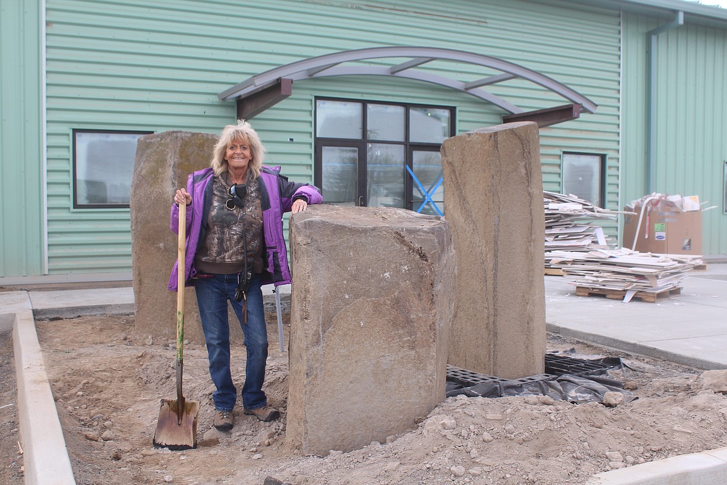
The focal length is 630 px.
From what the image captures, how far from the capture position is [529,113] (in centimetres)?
1216

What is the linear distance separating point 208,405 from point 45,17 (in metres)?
7.56

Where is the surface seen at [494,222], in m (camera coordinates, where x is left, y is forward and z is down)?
(-0.90, 4.33, -0.13)

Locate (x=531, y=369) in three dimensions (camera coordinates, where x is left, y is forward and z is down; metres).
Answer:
(-1.17, 4.38, 0.88)

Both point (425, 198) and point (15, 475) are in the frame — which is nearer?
point (15, 475)

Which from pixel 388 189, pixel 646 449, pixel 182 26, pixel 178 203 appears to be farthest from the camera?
pixel 388 189

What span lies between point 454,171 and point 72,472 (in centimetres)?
305

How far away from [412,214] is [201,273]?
52.1 inches

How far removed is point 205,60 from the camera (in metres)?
10.2

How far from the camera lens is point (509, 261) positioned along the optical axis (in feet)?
14.2

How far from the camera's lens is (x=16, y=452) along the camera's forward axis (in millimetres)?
3578

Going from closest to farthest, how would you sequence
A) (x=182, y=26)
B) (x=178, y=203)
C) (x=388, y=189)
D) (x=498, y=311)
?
(x=178, y=203) < (x=498, y=311) < (x=182, y=26) < (x=388, y=189)

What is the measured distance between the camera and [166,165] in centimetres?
570

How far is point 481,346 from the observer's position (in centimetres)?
446

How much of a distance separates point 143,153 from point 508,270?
11.6ft

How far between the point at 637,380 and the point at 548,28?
10249mm

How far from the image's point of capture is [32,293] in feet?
26.5

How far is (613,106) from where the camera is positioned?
13.8m

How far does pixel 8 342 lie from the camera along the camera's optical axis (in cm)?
612

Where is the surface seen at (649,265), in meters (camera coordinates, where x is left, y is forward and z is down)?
(-3.50, 7.72, 0.28)

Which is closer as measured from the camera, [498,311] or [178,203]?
[178,203]

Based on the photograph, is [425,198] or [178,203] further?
[425,198]

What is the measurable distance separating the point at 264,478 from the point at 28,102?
829cm
